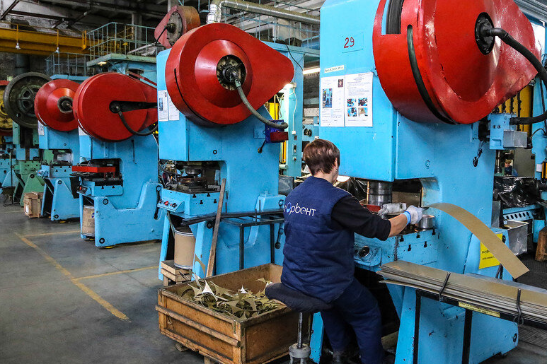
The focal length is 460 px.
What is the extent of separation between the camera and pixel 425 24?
1995mm

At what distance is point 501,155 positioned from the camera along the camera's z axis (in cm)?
618

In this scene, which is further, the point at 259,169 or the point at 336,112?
the point at 259,169

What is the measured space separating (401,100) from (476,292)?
3.19 feet

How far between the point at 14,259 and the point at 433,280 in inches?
211

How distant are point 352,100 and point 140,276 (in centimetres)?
345

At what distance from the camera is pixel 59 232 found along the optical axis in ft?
24.4

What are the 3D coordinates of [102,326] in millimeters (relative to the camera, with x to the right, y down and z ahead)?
(-1348, 1144, 3719)

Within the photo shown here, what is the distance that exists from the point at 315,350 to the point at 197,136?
2.10 meters

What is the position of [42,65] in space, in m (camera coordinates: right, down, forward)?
(-9.41, -4.77, 19.14)

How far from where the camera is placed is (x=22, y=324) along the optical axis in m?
3.79

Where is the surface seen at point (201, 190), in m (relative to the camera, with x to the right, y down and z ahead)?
(-0.66, 0.08, 4.28)

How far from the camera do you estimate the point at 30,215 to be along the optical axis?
8.74 meters

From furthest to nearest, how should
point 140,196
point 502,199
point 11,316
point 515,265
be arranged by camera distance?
1. point 140,196
2. point 502,199
3. point 11,316
4. point 515,265

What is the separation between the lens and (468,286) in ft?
6.98

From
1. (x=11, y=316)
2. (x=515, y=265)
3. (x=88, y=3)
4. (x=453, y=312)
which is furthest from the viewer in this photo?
(x=88, y=3)

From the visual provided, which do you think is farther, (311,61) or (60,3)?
(60,3)

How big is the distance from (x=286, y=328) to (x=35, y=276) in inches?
134

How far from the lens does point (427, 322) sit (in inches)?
95.8

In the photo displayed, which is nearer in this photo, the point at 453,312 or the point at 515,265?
the point at 515,265

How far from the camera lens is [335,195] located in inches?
88.4

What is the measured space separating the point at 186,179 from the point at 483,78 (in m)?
2.87

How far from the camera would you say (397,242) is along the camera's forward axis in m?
2.44
